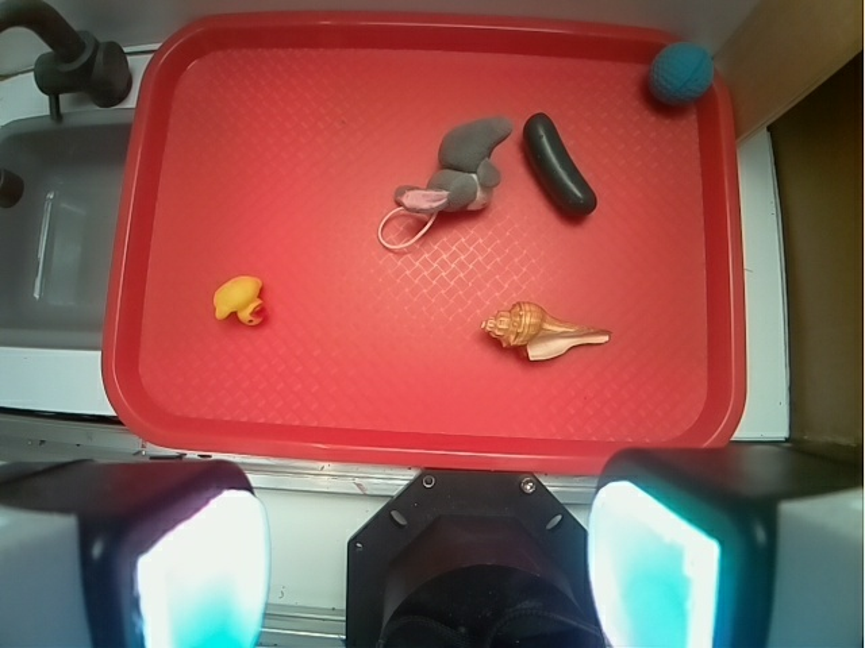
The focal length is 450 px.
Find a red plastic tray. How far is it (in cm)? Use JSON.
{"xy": [406, 390], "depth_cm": 29.5}
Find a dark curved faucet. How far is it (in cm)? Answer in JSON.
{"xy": [61, 61], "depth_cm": 28.1}
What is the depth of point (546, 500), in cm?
27.1
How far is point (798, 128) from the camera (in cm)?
28.1
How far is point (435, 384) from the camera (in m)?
0.295
